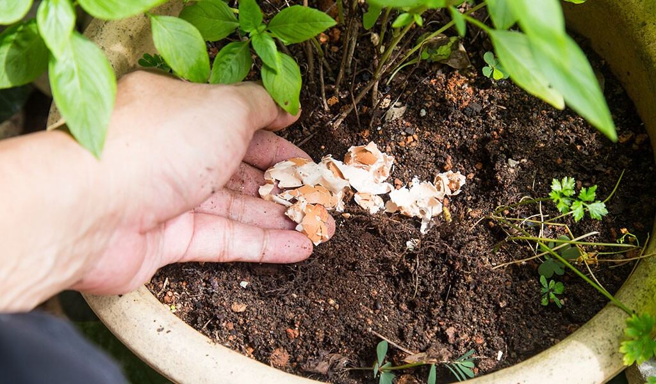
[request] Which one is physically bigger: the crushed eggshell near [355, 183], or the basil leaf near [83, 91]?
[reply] crushed eggshell
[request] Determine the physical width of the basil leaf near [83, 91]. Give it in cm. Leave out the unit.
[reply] 2.5
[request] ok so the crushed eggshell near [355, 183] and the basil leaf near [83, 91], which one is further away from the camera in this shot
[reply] crushed eggshell
